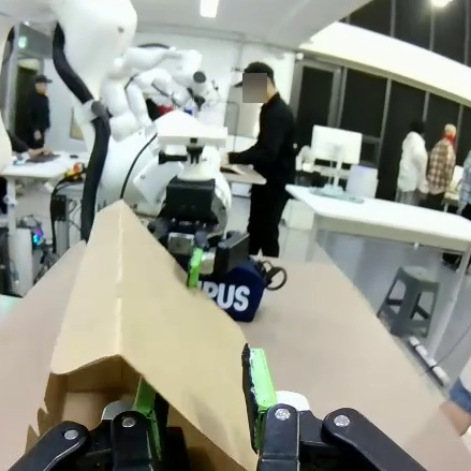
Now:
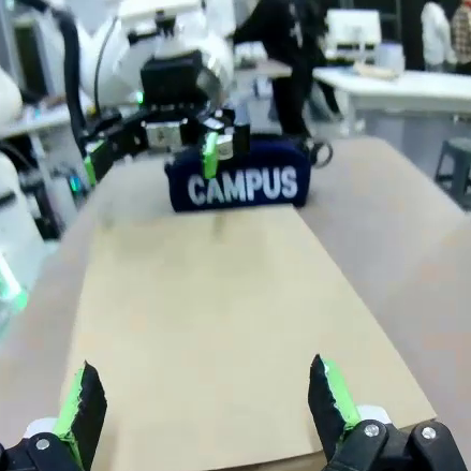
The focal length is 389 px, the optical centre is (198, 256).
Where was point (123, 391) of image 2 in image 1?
hidden
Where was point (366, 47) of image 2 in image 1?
[343, 166]
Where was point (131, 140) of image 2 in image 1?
moved
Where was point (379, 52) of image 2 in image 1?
[354, 172]
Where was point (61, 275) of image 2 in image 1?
[15, 335]
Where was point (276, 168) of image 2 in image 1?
[232, 285]
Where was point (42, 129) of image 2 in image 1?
[19, 178]
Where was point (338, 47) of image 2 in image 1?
[316, 162]
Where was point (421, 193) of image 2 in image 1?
[361, 325]
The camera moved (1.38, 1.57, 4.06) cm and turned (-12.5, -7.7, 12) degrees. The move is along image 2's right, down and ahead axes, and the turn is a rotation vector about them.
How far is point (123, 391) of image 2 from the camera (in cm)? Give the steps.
Match in image 1: hidden, so can't triangulate
Depth ≈ 17.3 cm
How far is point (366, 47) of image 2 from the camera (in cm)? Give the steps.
Match in image 1: (343, 166)
Lens distortion: too large to triangulate
Depth ≈ 384.4 cm
